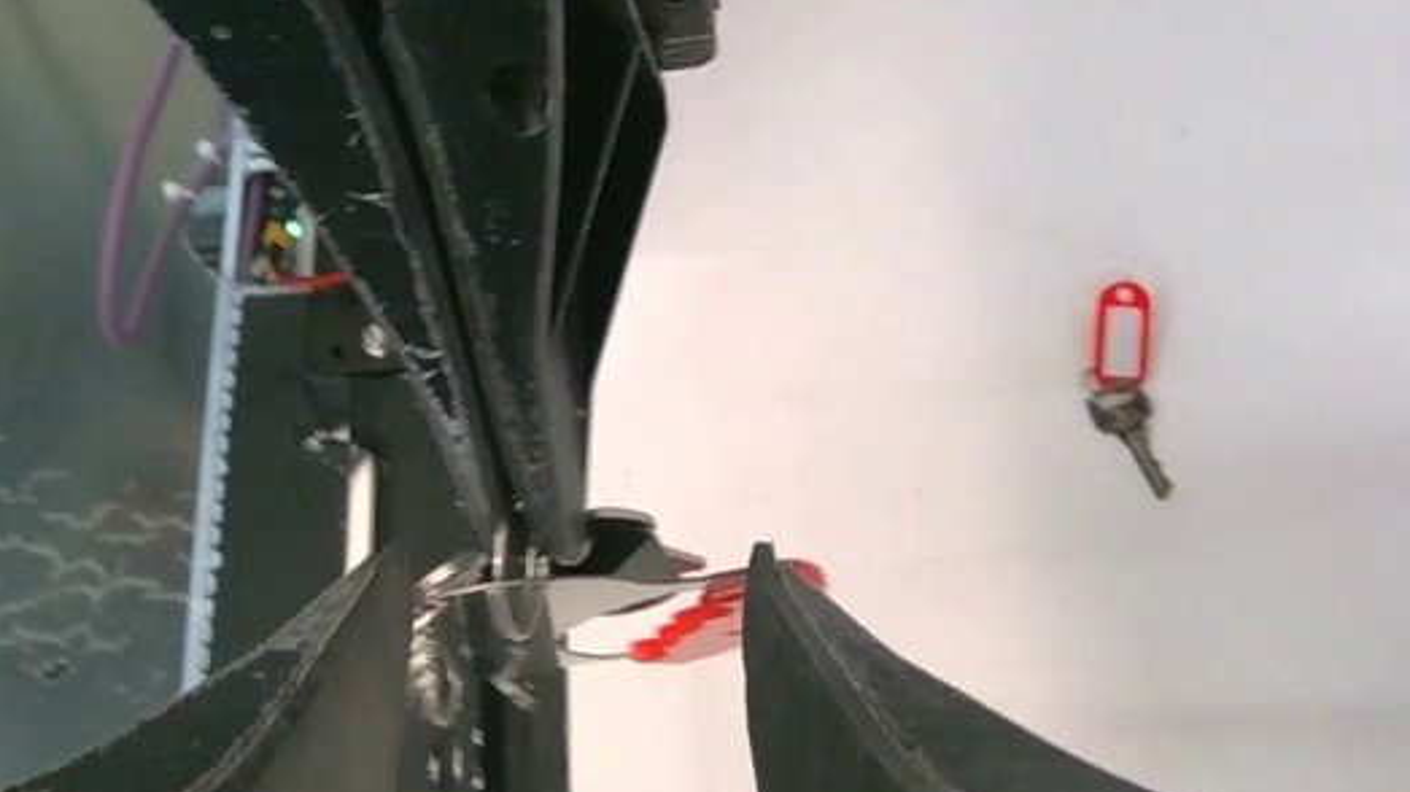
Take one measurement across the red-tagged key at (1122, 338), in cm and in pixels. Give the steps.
True size ≈ 4.7 cm
Opposite edges: (1119, 387), (1126, 280)
Apparent size = √((1126 − 1119)² + (387 − 280)²) = 107 px
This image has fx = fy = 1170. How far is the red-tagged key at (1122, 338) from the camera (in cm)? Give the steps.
Depth = focal length × true size ÷ apparent size = 1170 × 4.7 ÷ 107 = 51.4 cm
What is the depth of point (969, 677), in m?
0.466
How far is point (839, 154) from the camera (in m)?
0.558
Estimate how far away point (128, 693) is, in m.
0.492
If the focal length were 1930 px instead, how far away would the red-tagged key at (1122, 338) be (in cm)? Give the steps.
Depth = focal length × true size ÷ apparent size = 1930 × 4.7 ÷ 107 = 84.8 cm
